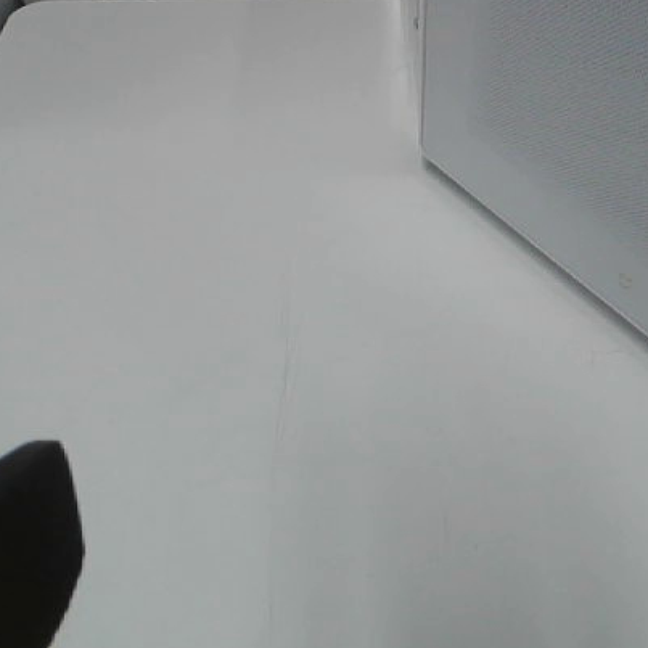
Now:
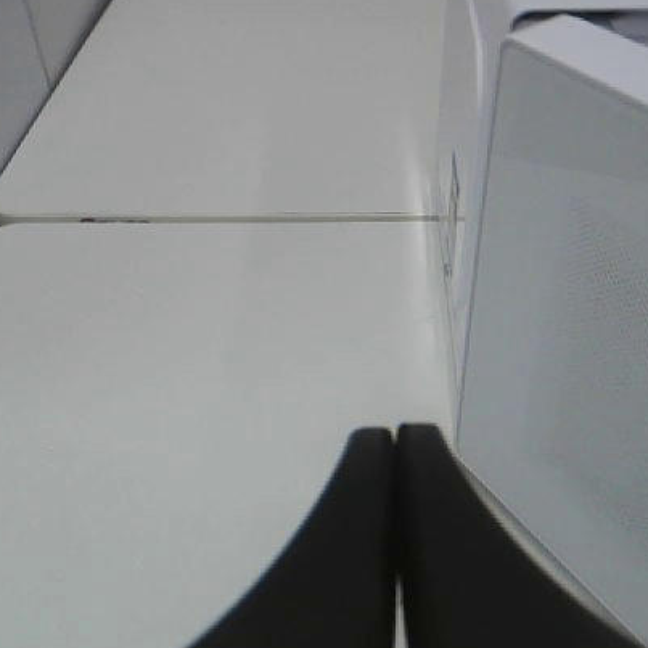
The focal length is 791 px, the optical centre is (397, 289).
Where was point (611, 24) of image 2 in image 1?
out of view
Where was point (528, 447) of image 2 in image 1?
[470, 122]
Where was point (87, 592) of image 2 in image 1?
[133, 249]
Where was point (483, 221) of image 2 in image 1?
out of view
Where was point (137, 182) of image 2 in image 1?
out of view
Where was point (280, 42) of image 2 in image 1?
out of view
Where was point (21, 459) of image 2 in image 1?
[70, 168]
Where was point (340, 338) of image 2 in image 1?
[327, 83]
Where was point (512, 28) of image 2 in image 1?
out of view
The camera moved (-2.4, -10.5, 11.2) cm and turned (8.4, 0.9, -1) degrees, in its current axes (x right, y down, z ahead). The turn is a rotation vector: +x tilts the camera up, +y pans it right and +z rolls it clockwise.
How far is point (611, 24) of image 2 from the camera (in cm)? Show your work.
In image 1: out of view, so can't triangulate
Estimated depth ≈ 30.0 cm
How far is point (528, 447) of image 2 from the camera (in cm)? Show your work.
In image 1: (470, 122)
Lens distortion: small
Corrected for the turn = (470, 122) rotated by (-8.4, -0.9, 1) degrees = (458, 242)
Shift in y = 242 - 447 = -205 px
Pixels from centre = 242 - 289 = -47 px
Depth = (focal length × move down - pixels from centre × move ahead) / shift = (791 × (-10.5) - (-47) × 11.2) / (-205) = (-8305.5 - (-526.4)) / (-205) = -7779.1 / (-205) = 37.9 cm
